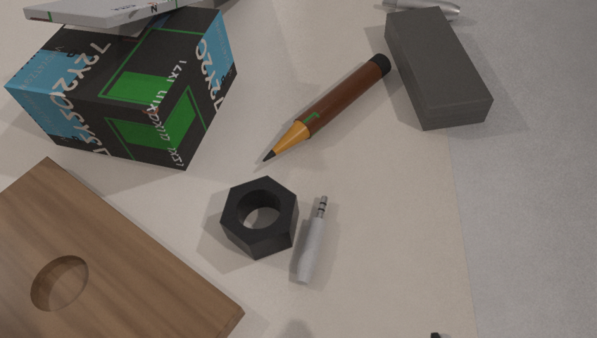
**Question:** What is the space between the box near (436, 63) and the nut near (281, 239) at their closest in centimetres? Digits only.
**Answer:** 8.4

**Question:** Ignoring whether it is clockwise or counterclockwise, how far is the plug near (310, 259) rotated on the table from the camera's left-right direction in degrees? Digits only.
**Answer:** 75

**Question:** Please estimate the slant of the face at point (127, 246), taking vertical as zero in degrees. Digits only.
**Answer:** 90

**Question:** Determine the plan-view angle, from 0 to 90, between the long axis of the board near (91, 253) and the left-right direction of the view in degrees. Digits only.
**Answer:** 36

